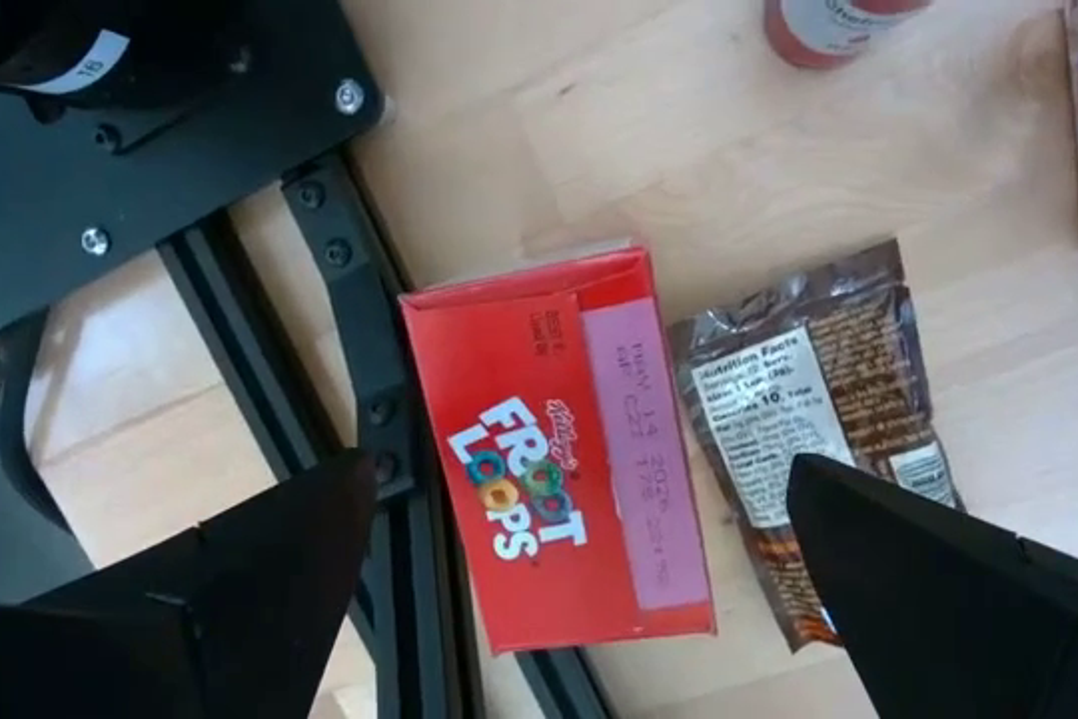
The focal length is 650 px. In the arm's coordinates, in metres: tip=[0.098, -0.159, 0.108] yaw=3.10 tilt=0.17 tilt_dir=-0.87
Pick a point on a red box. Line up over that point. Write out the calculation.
Red box: pixel (538, 340)
Spot straight below the gripper: (578, 476)
Offset right in the picture ≈ -0.007 m
Offset up in the picture ≈ 0.023 m
Picture right, in the arm's axes = (cos(yaw), sin(yaw)) = (cos(3.10), sin(3.10)) = (-0.999, 0.042)
Picture up, in the arm's axes = (-sin(yaw), cos(yaw)) = (-0.042, -0.999)
Move = offset right × picture right + offset up × picture up = -0.007 × (-0.999, 0.042) + 0.023 × (-0.042, -0.999) = (0.006, -0.023) m
Target = tip + move = (0.098, -0.159) + (0.006, -0.023) = (0.104, -0.182) m
Length of the move = √(0.006² + (-0.023)²) = 0.024 m
Lined up before the move (within 0.02 m)? 0.024 ≥ 0.02, so no
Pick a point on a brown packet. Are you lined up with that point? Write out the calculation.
Brown packet: pixel (799, 358)
Spot straight below the gripper: (578, 476)
Offset right in the picture ≈ 0.070 m
Offset up in the picture ≈ -0.003 m
Picture right, in the arm's axes = (cos(yaw), sin(yaw)) = (cos(3.10), sin(3.10)) = (-0.999, 0.042)
Picture up, in the arm's axes = (-sin(yaw), cos(yaw)) = (-0.042, -0.999)
Move = offset right × picture right + offset up × picture up = 0.070 × (-0.999, 0.042) + (-0.003) × (-0.042, -0.999) = (-0.070, 0.006) m
Target = tip + move = (0.098, -0.159) + (-0.070, 0.006) = (0.028, -0.153) m
Length of the move = √((-0.070)² + 0.006²) = 0.070 m
Lined up (within 0.02 m)? 0.070 ≥ 0.02, so no
